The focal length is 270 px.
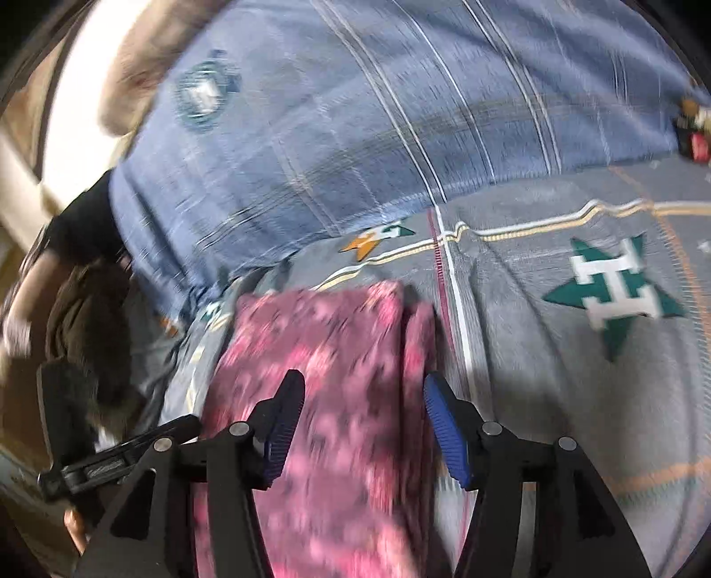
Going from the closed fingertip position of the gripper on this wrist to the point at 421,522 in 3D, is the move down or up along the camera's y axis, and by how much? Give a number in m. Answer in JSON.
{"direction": "down", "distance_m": 0.078}

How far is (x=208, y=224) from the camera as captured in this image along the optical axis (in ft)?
1.451

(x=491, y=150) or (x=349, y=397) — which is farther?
(x=491, y=150)

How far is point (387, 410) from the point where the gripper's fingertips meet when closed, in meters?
0.026

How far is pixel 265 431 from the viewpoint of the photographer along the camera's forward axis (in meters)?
0.077

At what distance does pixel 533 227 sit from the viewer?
192 mm

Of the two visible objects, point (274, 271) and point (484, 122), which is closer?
point (484, 122)

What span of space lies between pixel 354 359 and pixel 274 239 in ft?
1.033

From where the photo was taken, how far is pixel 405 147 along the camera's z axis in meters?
0.273

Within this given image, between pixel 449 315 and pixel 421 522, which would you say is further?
pixel 449 315

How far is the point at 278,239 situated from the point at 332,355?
0.296 m

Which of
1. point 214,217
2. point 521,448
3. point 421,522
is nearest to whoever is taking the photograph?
point 521,448

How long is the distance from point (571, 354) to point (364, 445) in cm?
13.0

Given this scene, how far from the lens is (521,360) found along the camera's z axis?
0.455ft

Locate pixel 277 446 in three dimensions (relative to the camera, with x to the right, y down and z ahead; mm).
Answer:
(-27, 47, 78)

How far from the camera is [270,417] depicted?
0.277 ft

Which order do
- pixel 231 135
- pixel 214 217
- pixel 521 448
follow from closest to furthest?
pixel 521 448 < pixel 231 135 < pixel 214 217

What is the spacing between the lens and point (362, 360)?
0.167 metres

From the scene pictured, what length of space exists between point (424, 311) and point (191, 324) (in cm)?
55.6

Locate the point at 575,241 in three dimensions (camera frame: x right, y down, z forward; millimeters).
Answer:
(168, -49, 159)

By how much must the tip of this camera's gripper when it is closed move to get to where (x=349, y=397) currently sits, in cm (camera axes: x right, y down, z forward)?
(-0.6, 1.6, 2.0)

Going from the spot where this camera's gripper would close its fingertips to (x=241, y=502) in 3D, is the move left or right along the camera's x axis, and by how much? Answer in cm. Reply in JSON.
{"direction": "left", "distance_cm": 2.9}

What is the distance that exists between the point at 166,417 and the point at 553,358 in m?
0.567

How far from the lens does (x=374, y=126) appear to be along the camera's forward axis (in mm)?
269

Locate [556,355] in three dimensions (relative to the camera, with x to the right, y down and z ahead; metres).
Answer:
(0.116, 0.030, 0.128)

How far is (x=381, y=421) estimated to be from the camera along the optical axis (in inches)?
5.29

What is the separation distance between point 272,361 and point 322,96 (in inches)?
12.25
